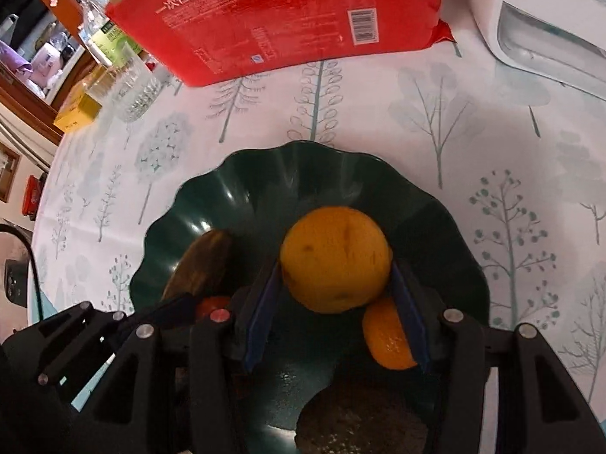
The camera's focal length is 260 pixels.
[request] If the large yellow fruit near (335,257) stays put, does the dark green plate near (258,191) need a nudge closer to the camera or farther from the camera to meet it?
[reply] closer
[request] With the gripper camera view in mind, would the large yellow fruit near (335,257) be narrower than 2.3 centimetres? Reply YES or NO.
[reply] NO
